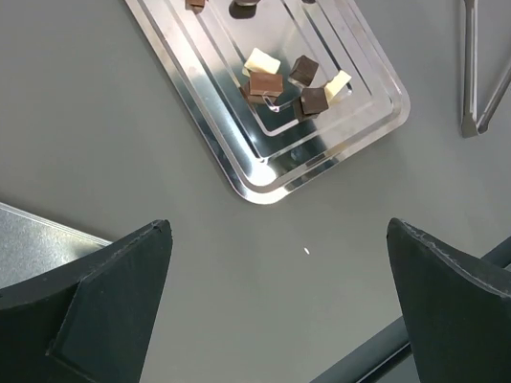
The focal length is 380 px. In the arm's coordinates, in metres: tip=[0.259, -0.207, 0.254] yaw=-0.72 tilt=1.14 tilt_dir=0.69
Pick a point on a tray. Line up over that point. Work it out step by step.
Tray: at (269, 153)
Spot straight below the gripper: (203, 256)
Gap right in the image ≈ 0.066 m
Gap up in the image ≈ 0.110 m
Image right, in the arm's axes = (cos(yaw), sin(yaw)) = (cos(-0.72), sin(-0.72)) = (0.752, -0.659)
Image up, in the arm's axes = (-sin(yaw), cos(yaw)) = (0.659, 0.752)
Move = gap right × image right + gap up × image up = 0.066 × (0.752, -0.659) + 0.110 × (0.659, 0.752) = (0.122, 0.039) m
Goal = tip + move = (0.259, -0.207) + (0.122, 0.039) = (0.381, -0.168) m
Length of the move = √(0.122² + 0.039²) = 0.128 m
Lined up before moving (within 0.02 m)? 0.128 ≥ 0.02, so no
